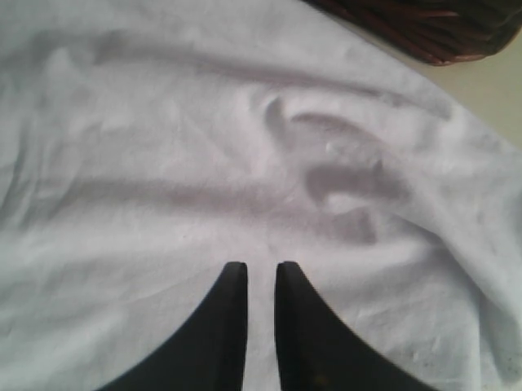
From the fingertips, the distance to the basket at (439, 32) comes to 0.17 metres.
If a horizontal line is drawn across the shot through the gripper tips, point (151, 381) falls below it.
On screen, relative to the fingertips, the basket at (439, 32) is higher.
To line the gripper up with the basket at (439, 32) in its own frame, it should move 0.09 metres to the right and 0.07 metres up.
